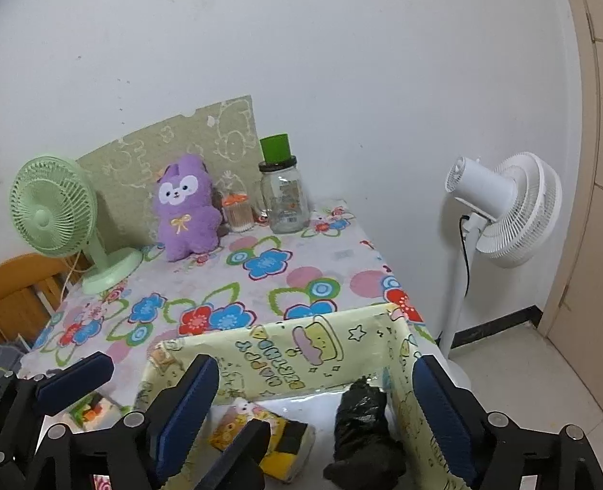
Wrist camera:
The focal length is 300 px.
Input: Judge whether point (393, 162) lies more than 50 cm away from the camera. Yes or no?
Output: yes
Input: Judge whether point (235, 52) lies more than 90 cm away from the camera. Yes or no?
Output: no
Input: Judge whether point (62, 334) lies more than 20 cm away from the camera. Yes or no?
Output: yes
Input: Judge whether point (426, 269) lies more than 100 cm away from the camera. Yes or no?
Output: no
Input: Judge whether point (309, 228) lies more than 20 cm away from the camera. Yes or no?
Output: yes
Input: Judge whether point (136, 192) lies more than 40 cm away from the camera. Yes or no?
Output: yes
